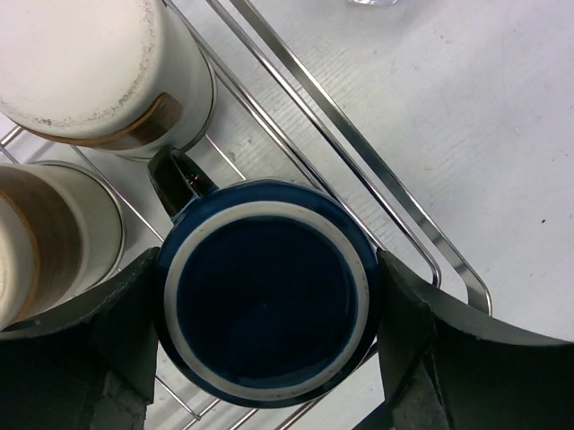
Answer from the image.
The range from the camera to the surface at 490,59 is 23 centimetres.
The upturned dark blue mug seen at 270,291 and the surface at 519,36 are 24 centimetres apart.
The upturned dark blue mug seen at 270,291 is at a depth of 12 centimetres.
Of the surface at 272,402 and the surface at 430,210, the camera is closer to the surface at 272,402.
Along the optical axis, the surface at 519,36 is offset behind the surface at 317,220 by 11 centimetres.
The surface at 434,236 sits 23 centimetres from the camera.
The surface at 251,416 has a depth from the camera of 24 centimetres.
